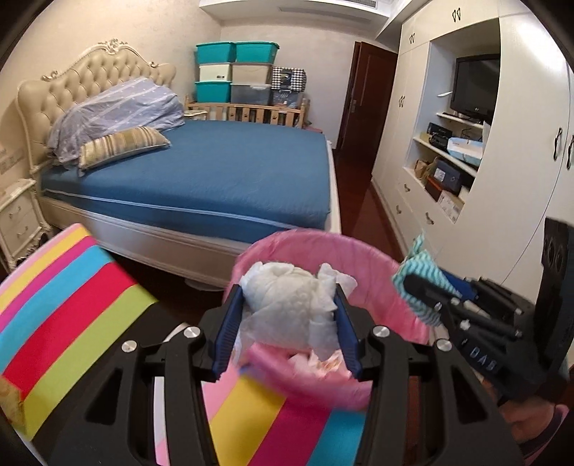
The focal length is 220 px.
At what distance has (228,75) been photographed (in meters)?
2.40

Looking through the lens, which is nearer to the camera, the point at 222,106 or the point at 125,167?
the point at 125,167

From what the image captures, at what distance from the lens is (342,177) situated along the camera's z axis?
273.0cm

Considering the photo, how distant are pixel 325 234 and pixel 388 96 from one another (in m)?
3.61

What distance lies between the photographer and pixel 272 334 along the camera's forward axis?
110 millimetres

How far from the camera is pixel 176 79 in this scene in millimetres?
2116

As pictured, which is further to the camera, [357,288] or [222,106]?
[222,106]

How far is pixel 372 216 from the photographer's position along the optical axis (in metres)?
2.00

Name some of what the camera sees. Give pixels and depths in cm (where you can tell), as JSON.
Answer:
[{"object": "blue cover", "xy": [222, 172], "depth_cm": 82.9}, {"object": "bright striped cloth", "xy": [72, 308]}, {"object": "crumpled white tissue", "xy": [287, 294], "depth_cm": 11.3}, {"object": "pink liner", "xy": [362, 262], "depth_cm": 31.1}]

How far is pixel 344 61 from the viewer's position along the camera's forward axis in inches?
105.40

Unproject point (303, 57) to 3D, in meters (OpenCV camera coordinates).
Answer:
(0.269, -2.928, 2.752)

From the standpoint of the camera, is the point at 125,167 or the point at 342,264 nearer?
the point at 342,264

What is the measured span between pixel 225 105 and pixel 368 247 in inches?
123.39

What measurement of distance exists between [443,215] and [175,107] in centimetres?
221.3

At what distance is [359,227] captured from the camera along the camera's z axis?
1.79 meters

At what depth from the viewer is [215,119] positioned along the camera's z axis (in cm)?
278.7

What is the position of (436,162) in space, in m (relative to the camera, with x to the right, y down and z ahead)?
(0.980, -0.483, 1.157)

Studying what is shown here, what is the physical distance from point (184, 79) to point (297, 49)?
73.85 inches
